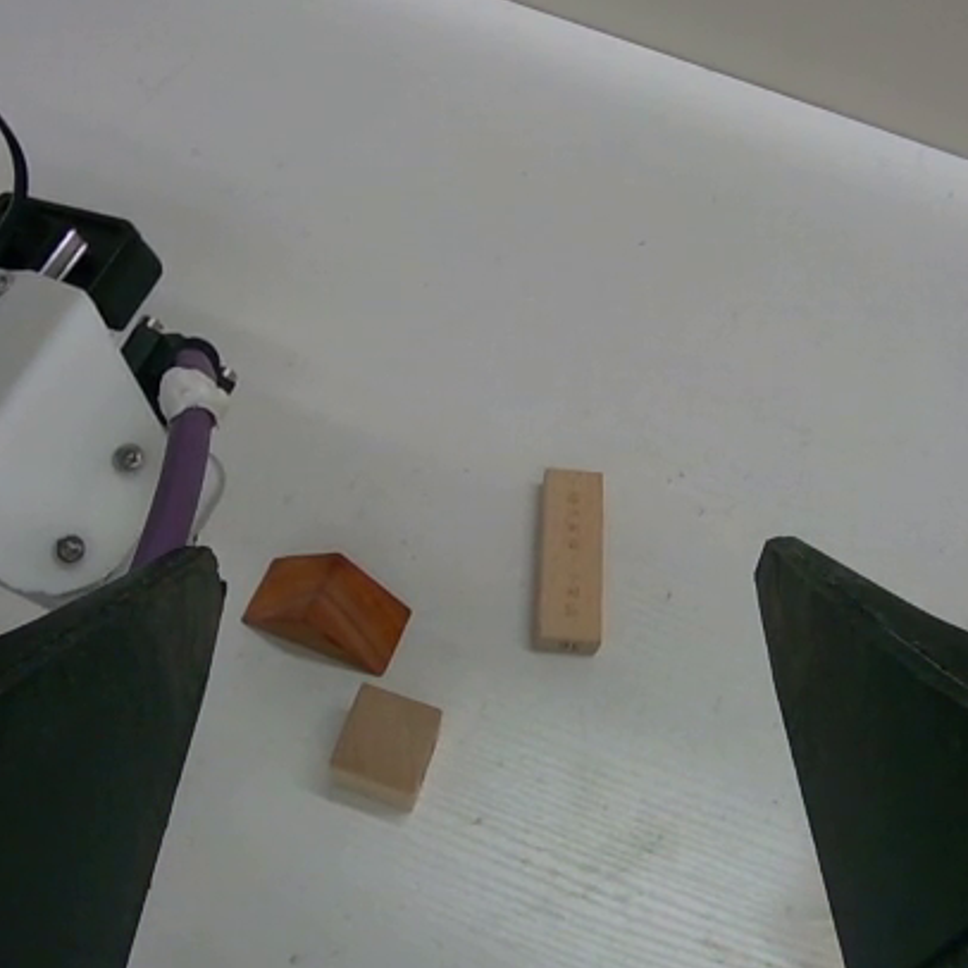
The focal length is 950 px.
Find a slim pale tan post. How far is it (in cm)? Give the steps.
Position in the image: (568, 559)
Opposite edges: (565, 651), (574, 470)
Size in the image = √((574 - 565)² + (651 - 470)²) = 181 px
Physical size ≈ 7.6 cm
Depth = focal length × physical size / size in the image = 950 × 7.6 / 181 = 39.9 cm
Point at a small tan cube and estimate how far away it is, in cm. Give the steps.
Position in the image: (385, 747)
Opposite edges: (367, 797), (403, 696)
Size in the image = √((403 - 367)² + (797 - 696)²) = 107 px
Physical size ≈ 3.5 cm
Depth = focal length × physical size / size in the image = 950 × 3.5 / 107 = 31.1 cm
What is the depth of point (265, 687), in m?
0.35
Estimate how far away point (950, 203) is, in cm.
53.5
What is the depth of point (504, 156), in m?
0.51
